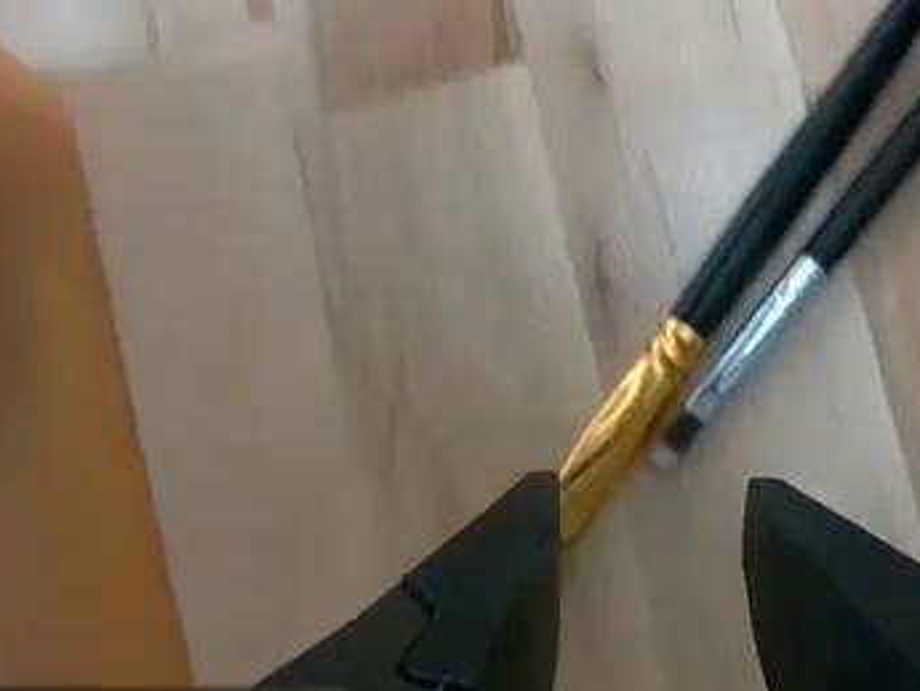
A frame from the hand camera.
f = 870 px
Input: Reading the image from its top edge downward, does the gold ferrule at pixel <628, 425> come before the thin dark-handled paintbrush at pixel <881, 177>?
Output: No
Input: Leave the leftmost of the two items and take the other. Which one gets taken, the thin dark-handled paintbrush at pixel <881, 177> or the gold ferrule at pixel <628, 425>?
Output: The thin dark-handled paintbrush
Input: Assuming x increases rightward, does the gold ferrule at pixel <628, 425> have a larger x-coordinate than the image's centre pixel?
Output: Yes
